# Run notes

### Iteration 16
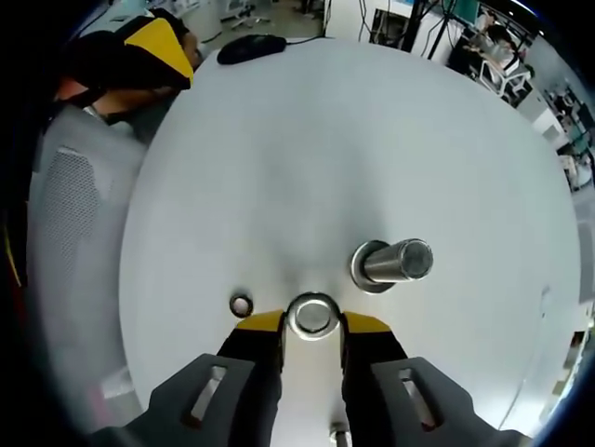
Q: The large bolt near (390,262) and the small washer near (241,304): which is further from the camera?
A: small washer
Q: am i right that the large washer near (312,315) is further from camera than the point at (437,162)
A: no

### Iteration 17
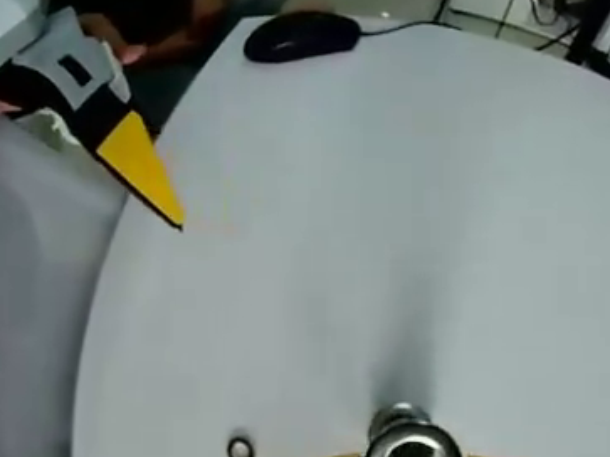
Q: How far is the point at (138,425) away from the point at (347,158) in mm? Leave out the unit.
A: 238
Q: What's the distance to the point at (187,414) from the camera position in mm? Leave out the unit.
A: 199
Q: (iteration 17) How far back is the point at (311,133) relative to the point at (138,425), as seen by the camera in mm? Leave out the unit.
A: 70
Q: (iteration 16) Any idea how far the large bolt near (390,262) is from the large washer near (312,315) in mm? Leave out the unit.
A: 68
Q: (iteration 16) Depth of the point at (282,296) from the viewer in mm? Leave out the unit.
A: 132
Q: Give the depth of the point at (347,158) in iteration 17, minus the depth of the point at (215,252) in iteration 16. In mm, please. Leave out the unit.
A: 115
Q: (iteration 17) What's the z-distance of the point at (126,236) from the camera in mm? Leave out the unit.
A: 268
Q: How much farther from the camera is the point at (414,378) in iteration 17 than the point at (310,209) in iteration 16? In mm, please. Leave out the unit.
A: 35
